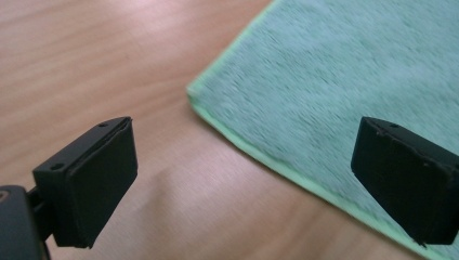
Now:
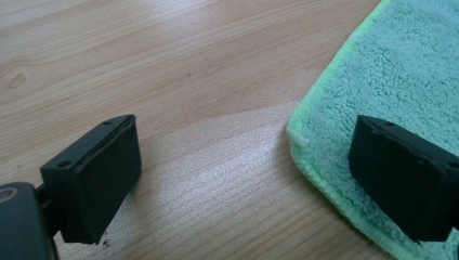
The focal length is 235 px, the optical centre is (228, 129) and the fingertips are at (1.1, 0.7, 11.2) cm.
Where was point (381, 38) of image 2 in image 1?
[271, 24]
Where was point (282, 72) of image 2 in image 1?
[196, 52]
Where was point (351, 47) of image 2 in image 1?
[248, 31]
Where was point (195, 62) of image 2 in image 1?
[131, 48]
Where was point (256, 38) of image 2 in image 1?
[179, 29]
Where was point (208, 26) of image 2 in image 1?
[143, 22]
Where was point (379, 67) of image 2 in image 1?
[266, 44]
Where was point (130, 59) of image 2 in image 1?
[81, 48]
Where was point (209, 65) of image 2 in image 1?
[142, 50]
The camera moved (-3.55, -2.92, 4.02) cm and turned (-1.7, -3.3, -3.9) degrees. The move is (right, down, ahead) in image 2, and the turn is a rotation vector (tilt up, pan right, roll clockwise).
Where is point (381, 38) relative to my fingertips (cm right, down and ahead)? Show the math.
Match in image 1: (271, 24)
Lens distortion: small
With the camera's turn undone = (271, 24) rotated by (1.7, 3.3, 3.9) degrees = (293, 18)
Disparity in x = 293 - 381 = -88 px
Pixels from centre = 293 - 228 = 65 px
Depth = (focal length * move right - pixels from centre * move ahead) / disparity = (235 * (-3.55) - 65 * 4.02) / (-88) = (-834.25 - 261.3) / (-88) = -1095.55 / (-88) = 12.4 cm
Right of the camera = (x - centre x) * depth / focal length = (381 - 228) * 12.4 / 235 = 8.1 cm
Down from the camera = (y - centre y) * depth / focal length = (38 - 129) * 12.4 / 235 = -4.8 cm
From the fingertips = (right, down, depth) - fingertips = (8.1, -4.8, 12.4) - (1.1, 0.7, 11.2) = (7.0, -5.5, 1.2) cm
Between the fingers? no
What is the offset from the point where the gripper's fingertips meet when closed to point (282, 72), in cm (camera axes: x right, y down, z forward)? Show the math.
Match in image 1: (196, 52)
Lens distortion: small
With the camera's turn undone = (196, 52) rotated by (1.7, 3.3, 3.9) degrees = (215, 43)
Disparity in x = 215 - 282 = -67 px
Pixels from centre = 215 - 228 = -13 px
Depth = (focal length * move right - pixels from centre * move ahead) / disparity = (235 * (-3.55) - (-13) * 4.02) / (-67) = (-834.25 - (-52.26)) / (-67) = -781.99 / (-67) = 11.7 cm
Right of the camera = (x - centre x) * depth / focal length = (282 - 228) * 11.7 / 235 = 2.7 cm
Down from the camera = (y - centre y) * depth / focal length = (72 - 129) * 11.7 / 235 = -2.8 cm
From the fingertips = (right, down, depth) - fingertips = (2.7, -2.8, 11.7) - (1.1, 0.7, 11.2) = (1.6, -3.5, 0.5) cm
Between the fingers? no
